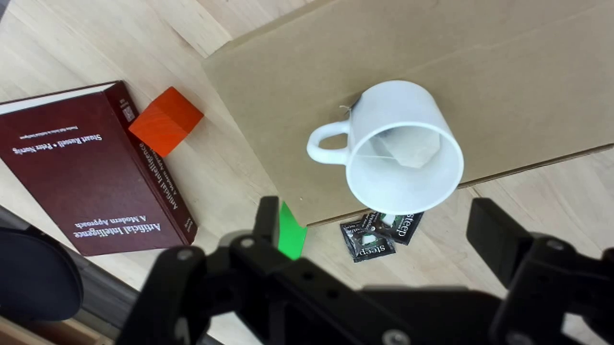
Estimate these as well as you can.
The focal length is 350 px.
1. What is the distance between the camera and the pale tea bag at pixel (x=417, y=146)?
approx. 11.2 in
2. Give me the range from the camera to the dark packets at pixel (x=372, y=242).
approx. 20.1 in
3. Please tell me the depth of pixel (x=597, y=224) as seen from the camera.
approx. 18.4 in
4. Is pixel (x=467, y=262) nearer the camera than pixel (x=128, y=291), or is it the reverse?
pixel (x=467, y=262)
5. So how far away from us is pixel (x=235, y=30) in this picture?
approx. 14.7 in
